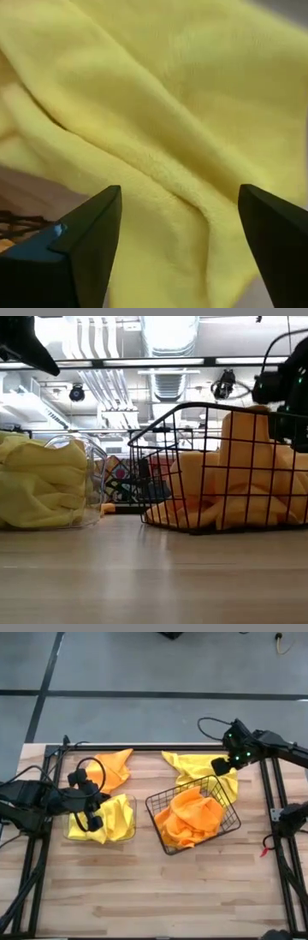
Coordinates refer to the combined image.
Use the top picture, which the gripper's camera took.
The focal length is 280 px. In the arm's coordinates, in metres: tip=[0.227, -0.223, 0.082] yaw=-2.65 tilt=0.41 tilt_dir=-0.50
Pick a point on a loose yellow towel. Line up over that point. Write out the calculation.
Loose yellow towel: pixel (171, 102)
Spot straight below the gripper: (202, 179)
Offset right in the picture ≈ -0.018 m
Offset up in the picture ≈ 0.048 m
Picture right, in the arm's axes = (cos(yaw), sin(yaw)) = (cos(-2.65), sin(-2.65)) = (-0.882, -0.472)
Picture up, in the arm's axes = (-sin(yaw), cos(yaw)) = (0.472, -0.882)
Move = offset right · picture right + offset up · picture up = -0.018 · (-0.882, -0.472) + 0.048 · (0.472, -0.882) = (0.039, -0.034) m
New position = tip + move = (0.227, -0.223) + (0.039, -0.034) = (0.266, -0.257) m
Length of the move = √(0.039² + (-0.034)²) = 0.052 m
Already lined up (within 0.02 m)? 0.052 ≥ 0.02, so no
